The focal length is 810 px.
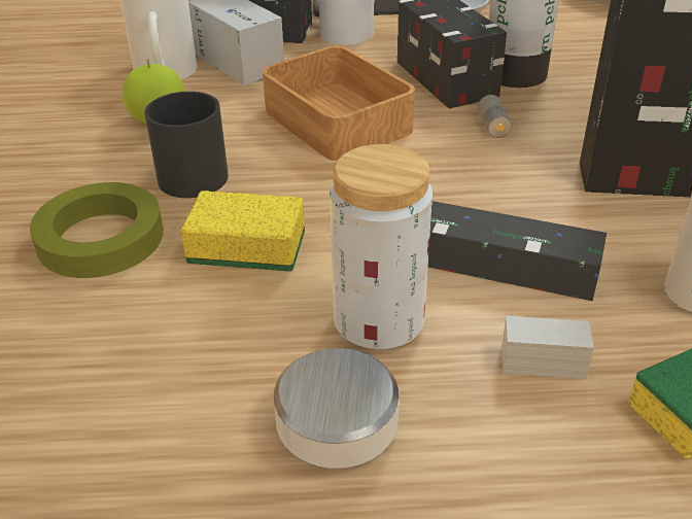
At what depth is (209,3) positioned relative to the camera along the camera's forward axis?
1001mm

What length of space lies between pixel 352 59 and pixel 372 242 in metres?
0.438

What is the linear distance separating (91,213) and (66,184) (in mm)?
70

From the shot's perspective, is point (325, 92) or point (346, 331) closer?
point (346, 331)

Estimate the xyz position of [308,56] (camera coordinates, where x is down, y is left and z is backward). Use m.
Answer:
(-0.234, 0.043, -0.927)

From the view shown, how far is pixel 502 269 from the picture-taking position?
26.50 inches

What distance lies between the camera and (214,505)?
51.4cm

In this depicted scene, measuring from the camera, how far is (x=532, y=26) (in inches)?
35.97

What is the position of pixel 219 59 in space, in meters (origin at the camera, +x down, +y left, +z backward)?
(-0.250, 0.157, -1.001)

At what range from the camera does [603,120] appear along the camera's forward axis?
0.737m

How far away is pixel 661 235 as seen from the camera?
2.397 ft

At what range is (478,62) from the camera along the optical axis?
0.901 m

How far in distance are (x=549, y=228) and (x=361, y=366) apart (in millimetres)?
221

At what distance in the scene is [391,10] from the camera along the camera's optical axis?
3.737 ft

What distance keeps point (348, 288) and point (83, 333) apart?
0.726 feet

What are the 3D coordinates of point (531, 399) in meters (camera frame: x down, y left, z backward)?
(0.100, -0.133, -0.581)

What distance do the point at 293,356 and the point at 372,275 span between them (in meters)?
0.098

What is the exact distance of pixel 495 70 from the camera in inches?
36.10

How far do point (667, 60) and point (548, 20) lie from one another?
0.811 feet
